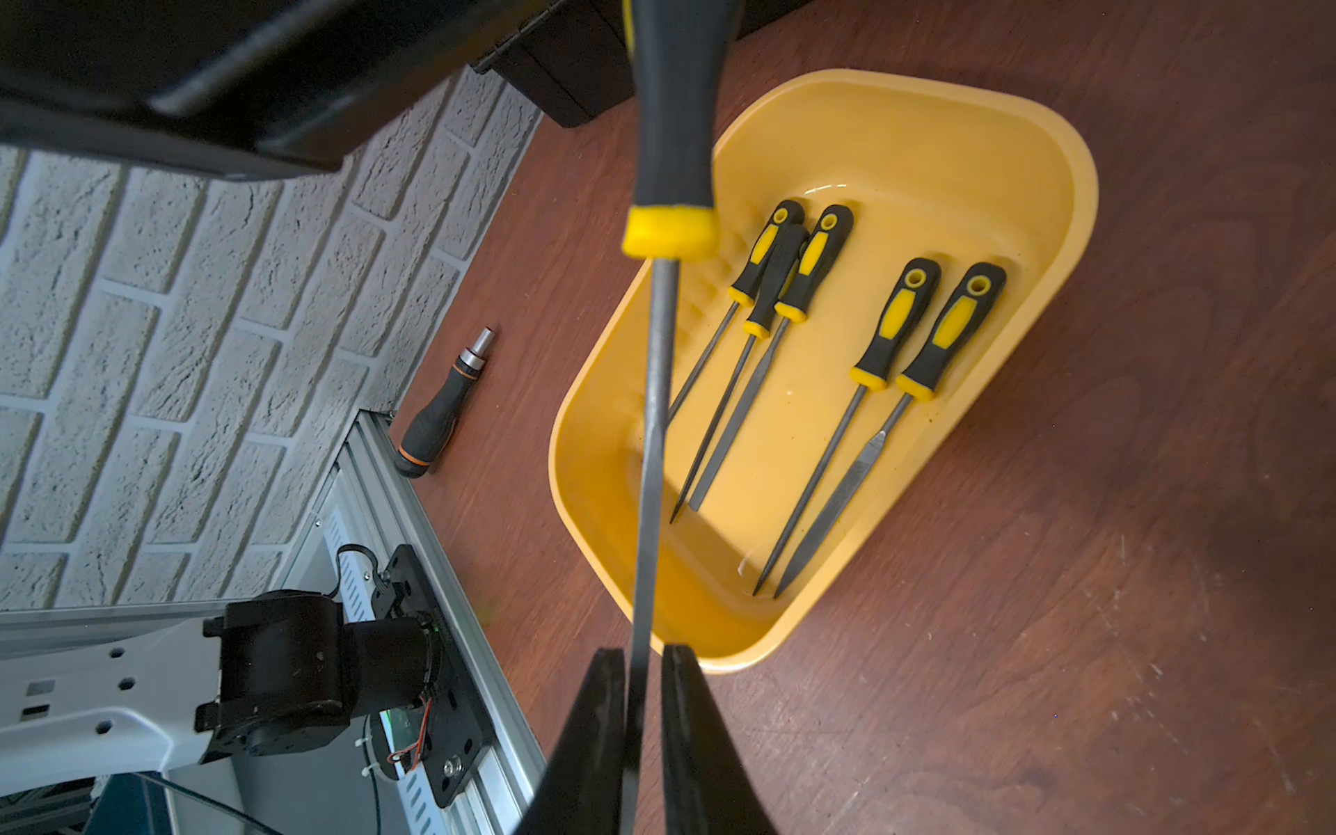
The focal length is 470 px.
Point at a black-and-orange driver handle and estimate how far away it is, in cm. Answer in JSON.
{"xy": [428, 433], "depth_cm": 43.8}
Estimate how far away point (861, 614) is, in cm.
21.7
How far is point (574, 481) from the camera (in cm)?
27.5
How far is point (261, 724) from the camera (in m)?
0.276
